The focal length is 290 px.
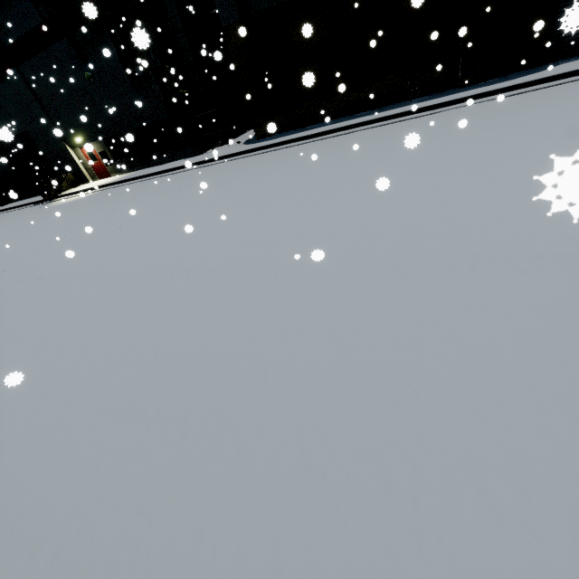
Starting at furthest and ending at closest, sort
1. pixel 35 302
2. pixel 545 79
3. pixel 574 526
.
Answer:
pixel 545 79 → pixel 35 302 → pixel 574 526

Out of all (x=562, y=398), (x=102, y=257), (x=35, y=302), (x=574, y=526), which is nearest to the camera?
(x=574, y=526)

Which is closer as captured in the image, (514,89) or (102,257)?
(102,257)

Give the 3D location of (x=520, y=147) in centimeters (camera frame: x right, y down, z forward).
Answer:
(502, -310, 629)

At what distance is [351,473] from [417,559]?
0.59 m

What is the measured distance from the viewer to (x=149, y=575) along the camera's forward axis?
2.03m

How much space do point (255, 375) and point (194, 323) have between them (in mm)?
1581

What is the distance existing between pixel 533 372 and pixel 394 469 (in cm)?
145

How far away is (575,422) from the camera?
2.06m

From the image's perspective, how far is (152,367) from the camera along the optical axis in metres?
3.77

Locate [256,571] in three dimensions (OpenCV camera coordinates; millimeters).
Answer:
(-216, 1839, 1890)

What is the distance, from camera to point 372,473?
2154 mm

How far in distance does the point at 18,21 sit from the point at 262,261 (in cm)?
2434

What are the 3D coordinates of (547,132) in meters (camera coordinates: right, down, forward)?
(5.82, -3.53, 6.52)

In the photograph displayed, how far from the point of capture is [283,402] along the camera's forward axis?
2.84 meters

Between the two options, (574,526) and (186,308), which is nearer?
(574,526)

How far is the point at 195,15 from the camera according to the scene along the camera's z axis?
59.6ft

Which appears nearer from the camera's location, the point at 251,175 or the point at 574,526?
the point at 574,526

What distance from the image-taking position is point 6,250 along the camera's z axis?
12.2m

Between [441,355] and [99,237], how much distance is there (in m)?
10.8

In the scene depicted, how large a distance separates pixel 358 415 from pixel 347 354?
694 mm

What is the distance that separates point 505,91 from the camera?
10.3 meters

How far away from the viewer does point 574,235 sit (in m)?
3.61
